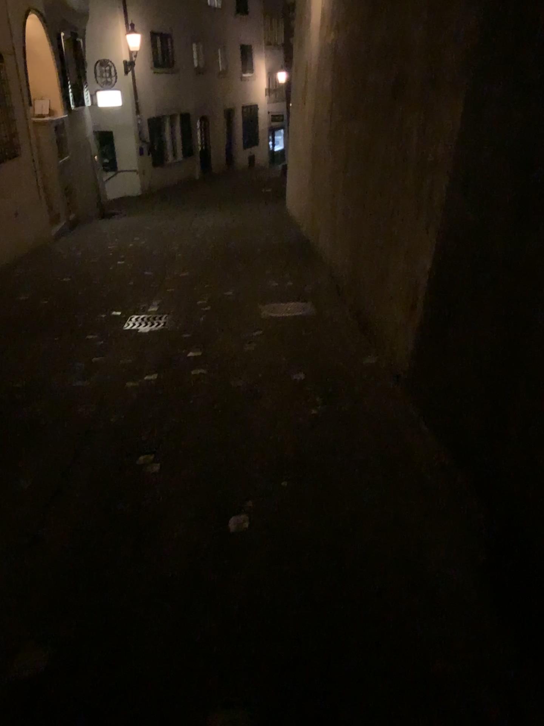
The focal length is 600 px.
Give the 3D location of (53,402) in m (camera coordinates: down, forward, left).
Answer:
(0.28, 3.59, 1.30)

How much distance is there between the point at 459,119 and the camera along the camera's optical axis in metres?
2.36

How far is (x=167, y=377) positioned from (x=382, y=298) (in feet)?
4.95

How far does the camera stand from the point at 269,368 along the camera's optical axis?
13.0ft

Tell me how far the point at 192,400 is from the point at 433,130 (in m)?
1.94

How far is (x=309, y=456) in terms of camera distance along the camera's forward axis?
9.18 feet

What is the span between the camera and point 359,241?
15.3ft

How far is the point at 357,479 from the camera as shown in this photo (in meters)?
2.58

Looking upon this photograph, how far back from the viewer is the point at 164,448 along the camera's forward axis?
9.77 ft

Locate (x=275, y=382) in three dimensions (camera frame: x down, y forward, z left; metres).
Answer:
(0.17, 3.72, -0.02)

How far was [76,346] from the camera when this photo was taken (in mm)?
4602

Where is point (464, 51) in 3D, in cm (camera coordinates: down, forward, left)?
(-118, 233, -75)

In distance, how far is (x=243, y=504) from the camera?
8.01 ft

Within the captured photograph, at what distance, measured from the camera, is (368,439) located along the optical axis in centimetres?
292
